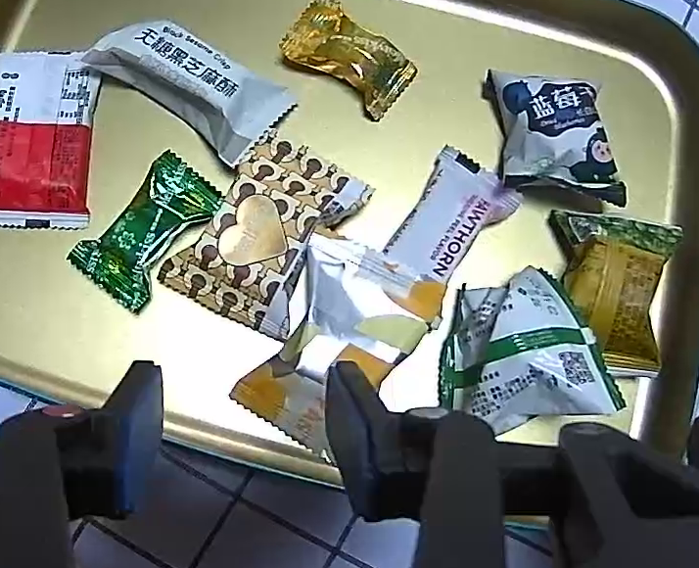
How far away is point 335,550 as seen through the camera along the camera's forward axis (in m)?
0.255

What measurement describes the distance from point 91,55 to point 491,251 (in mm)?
177

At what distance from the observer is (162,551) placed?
248 millimetres

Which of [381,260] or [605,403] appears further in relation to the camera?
[381,260]

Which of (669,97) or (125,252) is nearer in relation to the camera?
(125,252)

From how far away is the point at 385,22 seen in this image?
0.295m

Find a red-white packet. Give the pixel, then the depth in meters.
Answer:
(34, 149), 0.261 meters

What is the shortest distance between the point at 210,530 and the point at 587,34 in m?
0.254

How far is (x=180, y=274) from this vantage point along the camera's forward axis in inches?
10.27

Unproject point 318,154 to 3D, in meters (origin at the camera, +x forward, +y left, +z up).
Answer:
(0.284, 0.012, 0.051)

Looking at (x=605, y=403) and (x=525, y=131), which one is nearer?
(x=605, y=403)

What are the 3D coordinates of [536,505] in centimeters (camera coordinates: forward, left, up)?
(9.9, -2.7, -3.2)

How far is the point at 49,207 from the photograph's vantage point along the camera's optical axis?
0.263 m

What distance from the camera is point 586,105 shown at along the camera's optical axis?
26.8cm

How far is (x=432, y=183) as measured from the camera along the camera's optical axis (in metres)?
0.276

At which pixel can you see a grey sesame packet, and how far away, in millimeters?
[191, 80], 262 millimeters

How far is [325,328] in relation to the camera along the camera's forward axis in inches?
9.89

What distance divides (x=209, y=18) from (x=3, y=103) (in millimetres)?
94

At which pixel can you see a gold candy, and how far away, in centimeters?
(347, 51), 27.6 centimeters

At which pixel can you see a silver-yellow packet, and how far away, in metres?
(337, 335), 0.252 metres

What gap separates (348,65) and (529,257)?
0.340 ft

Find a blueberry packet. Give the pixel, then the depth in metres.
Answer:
(556,138), 0.263 metres
